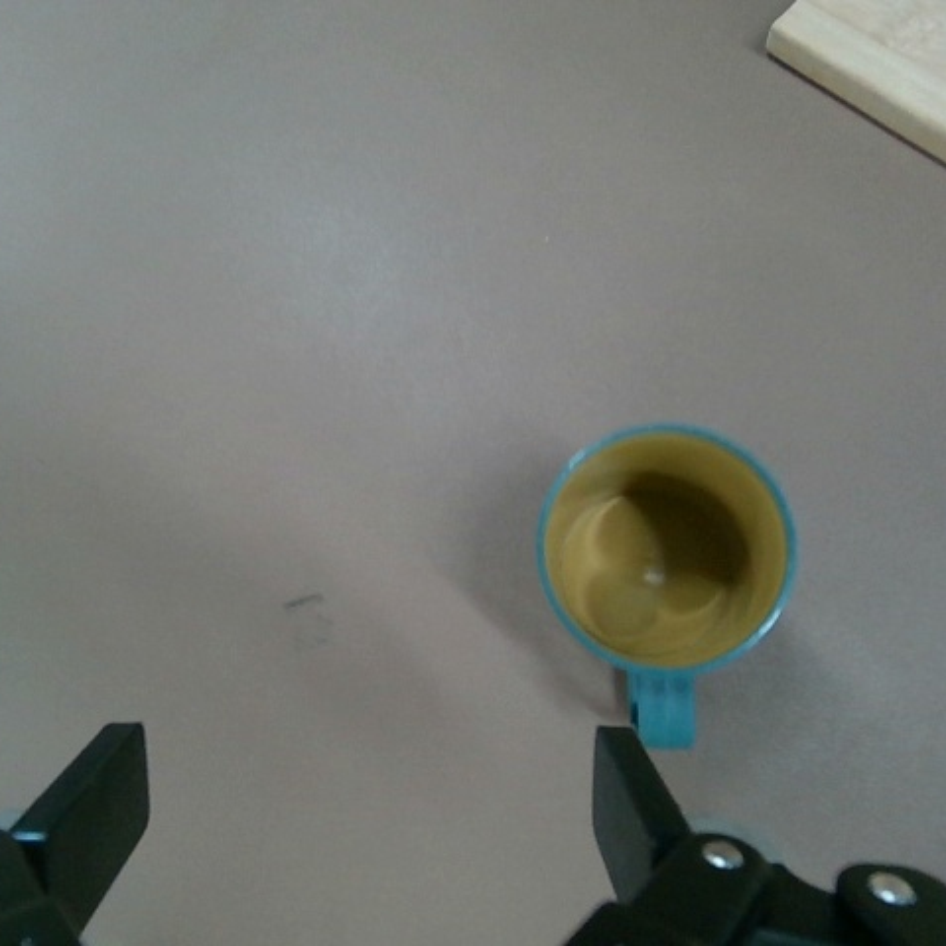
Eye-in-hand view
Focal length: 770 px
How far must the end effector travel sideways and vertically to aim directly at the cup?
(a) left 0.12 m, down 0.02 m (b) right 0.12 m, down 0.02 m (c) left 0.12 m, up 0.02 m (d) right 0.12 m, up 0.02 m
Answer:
d
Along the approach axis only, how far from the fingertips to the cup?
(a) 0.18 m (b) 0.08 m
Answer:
a
